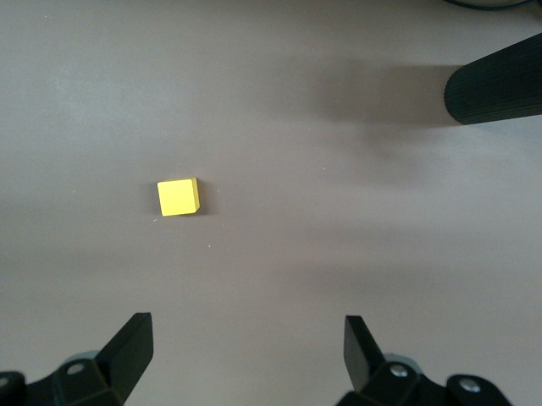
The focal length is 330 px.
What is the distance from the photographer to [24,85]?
0.479 meters

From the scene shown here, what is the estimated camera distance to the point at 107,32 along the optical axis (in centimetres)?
47.7

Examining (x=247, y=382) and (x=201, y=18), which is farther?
(x=247, y=382)

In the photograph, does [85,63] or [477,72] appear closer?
[477,72]

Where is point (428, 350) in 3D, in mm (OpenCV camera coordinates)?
(286, 269, 597)

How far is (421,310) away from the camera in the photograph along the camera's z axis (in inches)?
22.97

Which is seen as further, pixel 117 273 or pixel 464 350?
pixel 464 350

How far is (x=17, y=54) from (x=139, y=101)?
0.180 m

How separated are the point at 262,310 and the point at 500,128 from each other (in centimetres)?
50.5

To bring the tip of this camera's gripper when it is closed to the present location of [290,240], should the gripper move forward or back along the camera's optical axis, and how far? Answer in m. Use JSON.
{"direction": "forward", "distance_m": 0.382}

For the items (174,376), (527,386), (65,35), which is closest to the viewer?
(65,35)

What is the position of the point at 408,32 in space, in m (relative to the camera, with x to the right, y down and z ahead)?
(0.212, -0.270, 0.509)

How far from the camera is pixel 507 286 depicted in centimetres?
58.9

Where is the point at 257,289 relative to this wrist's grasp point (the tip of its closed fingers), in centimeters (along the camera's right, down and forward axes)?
(-1.5, 8.5, 39.0)

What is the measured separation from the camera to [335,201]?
21.32 inches

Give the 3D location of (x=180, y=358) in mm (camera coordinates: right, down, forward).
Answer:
(-160, 266, 563)

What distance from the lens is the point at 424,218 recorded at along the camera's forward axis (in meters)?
0.558

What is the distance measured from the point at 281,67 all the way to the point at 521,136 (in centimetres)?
42.1

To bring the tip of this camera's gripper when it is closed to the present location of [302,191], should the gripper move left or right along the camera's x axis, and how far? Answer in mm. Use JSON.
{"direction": "right", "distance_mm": 59}

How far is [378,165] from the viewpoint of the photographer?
0.538m

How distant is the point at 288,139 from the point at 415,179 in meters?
0.224

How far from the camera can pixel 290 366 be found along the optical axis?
581 mm

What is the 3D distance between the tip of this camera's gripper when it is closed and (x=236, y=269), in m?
0.389

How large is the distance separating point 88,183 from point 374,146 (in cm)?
45.8

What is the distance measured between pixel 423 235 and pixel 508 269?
17.9 centimetres

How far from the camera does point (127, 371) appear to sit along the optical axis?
0.124m

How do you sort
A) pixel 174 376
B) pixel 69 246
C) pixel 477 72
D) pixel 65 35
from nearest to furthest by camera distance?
pixel 477 72 → pixel 65 35 → pixel 69 246 → pixel 174 376
